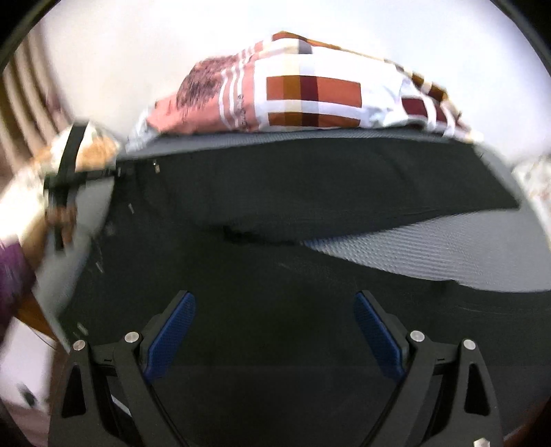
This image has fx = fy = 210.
The point at pixel (448, 248) to the point at pixel (276, 193), how far? (Unit: centimeters)
21.8 cm
Distance, the surface at (315, 118) to the surface at (244, 168)? (Unit: centimeters)
15.8 cm
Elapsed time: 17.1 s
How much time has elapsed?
17.1 seconds have elapsed.
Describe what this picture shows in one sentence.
A gripper with two black fingers with blue tips is held over a bed with a rumpled black cloth on it and a striped, patterned bundle at the far end, while a blurry hand holds a dark device at the left.
Is the surface at (339, 274) farther from the camera than the surface at (266, 191), or is it the other way around?
The surface at (266, 191)
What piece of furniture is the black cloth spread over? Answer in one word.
Bed
please estimate depth for the surface at (286, 255)
(Unit: centimeters)
19.9 cm
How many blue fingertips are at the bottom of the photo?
Two.
